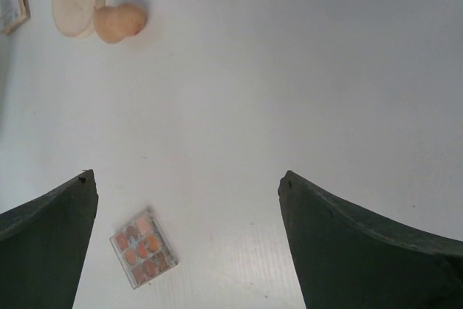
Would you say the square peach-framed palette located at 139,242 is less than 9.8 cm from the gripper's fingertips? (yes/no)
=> no
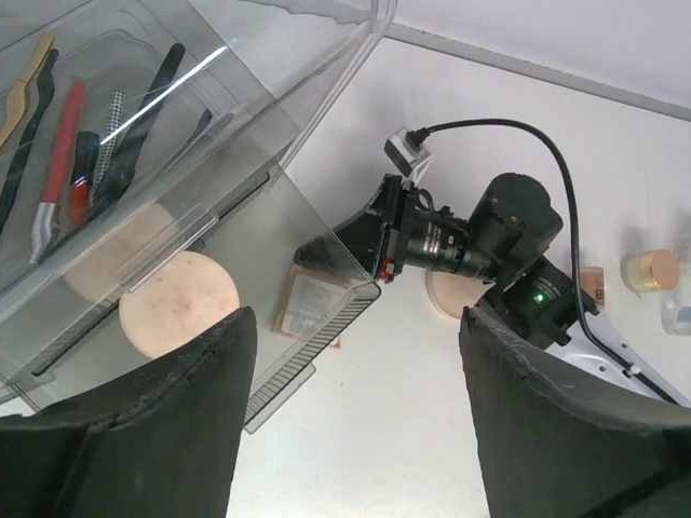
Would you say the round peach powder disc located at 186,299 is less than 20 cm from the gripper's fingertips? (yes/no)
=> no
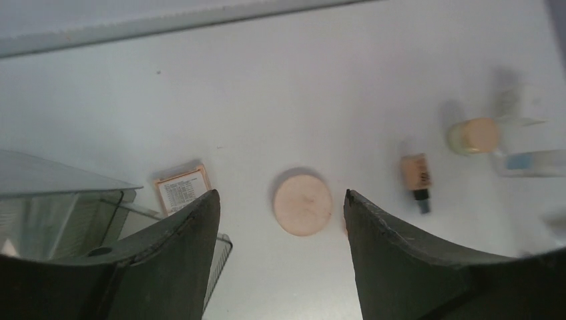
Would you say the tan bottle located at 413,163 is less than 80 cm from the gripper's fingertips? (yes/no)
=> yes
